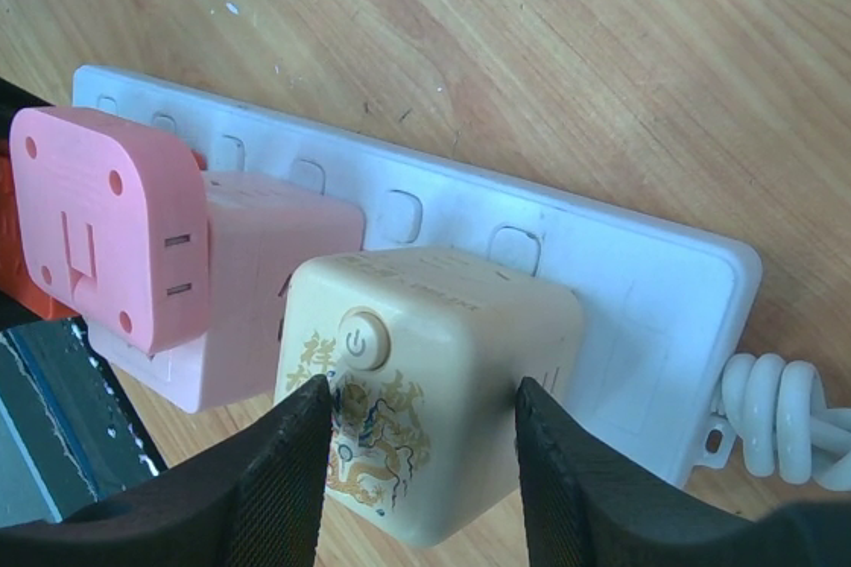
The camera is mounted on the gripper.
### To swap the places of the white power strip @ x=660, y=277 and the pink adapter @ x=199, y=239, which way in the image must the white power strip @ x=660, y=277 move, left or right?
Left

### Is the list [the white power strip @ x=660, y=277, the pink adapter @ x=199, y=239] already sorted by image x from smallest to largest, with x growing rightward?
No

